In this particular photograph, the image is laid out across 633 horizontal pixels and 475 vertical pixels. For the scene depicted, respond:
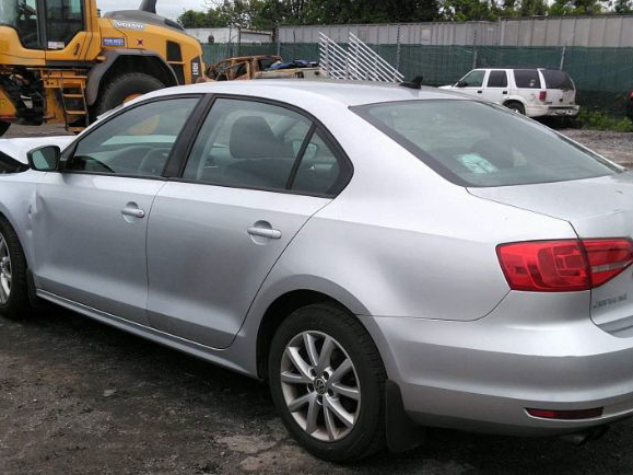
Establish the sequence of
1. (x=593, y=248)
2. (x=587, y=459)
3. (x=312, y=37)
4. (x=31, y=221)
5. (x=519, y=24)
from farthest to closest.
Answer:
(x=312, y=37), (x=519, y=24), (x=31, y=221), (x=587, y=459), (x=593, y=248)

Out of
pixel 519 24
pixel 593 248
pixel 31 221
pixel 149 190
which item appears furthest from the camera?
pixel 519 24

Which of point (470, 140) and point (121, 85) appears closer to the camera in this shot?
point (470, 140)

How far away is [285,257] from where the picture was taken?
3.68 m

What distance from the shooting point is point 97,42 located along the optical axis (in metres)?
15.3

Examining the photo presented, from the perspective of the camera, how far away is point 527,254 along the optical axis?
304cm

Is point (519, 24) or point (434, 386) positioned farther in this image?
point (519, 24)

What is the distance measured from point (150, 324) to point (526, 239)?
7.07ft

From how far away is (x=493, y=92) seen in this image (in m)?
23.5

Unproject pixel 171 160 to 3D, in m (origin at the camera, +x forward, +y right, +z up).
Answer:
(4.47, -0.74, 0.39)

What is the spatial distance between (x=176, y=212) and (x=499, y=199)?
1.67m

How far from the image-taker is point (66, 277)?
5.02 metres

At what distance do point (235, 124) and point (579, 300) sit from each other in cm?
200

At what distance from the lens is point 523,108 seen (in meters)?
23.5

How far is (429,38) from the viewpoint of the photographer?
32519mm

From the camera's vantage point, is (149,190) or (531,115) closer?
(149,190)

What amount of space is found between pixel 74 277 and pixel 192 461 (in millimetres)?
1639

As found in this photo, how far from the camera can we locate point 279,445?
3.89 m

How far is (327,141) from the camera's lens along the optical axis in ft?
12.5

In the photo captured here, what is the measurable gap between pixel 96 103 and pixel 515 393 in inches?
511

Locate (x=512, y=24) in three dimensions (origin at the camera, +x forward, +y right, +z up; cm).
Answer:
(2994, 666, 721)

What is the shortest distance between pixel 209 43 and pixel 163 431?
131 feet

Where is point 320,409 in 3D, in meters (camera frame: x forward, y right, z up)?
(3.66, 0.02, -0.73)
